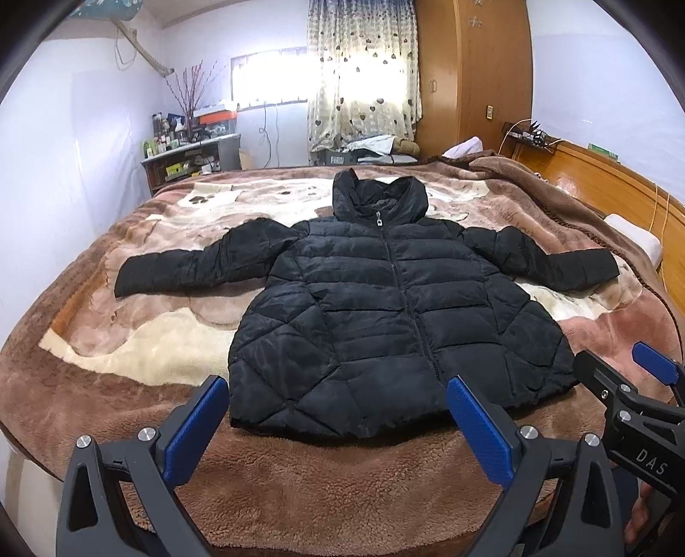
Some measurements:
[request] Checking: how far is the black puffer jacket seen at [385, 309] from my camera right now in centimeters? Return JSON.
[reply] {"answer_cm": 38.8}
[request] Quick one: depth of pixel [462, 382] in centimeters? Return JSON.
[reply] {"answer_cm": 9.9}
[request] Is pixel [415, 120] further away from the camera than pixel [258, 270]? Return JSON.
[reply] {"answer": true}
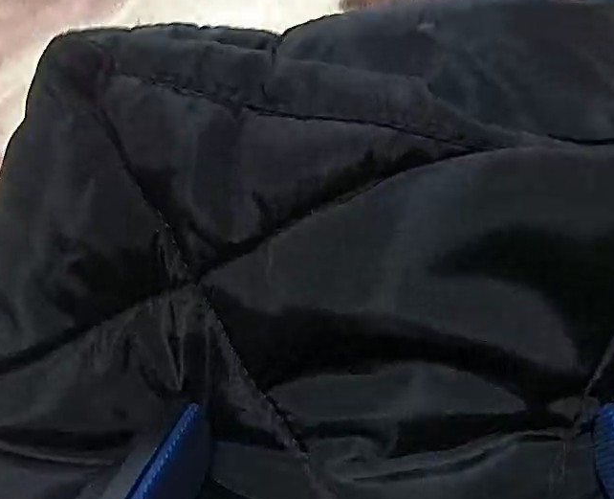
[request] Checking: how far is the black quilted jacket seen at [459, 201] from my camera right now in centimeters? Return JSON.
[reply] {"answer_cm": 10.1}
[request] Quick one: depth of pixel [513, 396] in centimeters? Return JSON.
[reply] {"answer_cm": 10.1}
